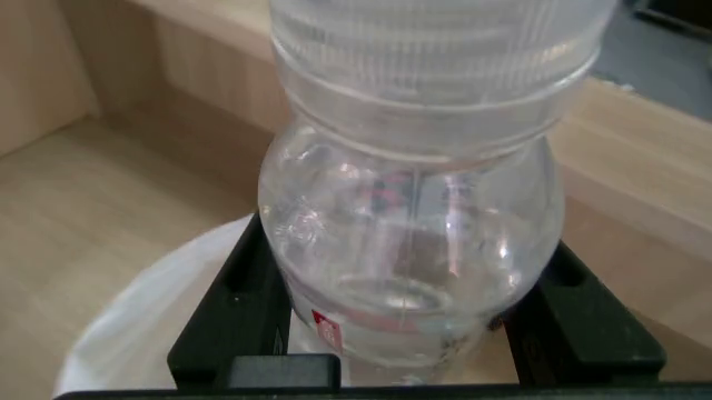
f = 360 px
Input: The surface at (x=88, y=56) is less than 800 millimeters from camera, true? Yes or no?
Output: Yes
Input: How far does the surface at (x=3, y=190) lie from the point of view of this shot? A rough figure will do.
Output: Depth: 397 millimeters.
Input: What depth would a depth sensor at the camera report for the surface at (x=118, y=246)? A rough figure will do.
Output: About 388 millimeters from the camera.
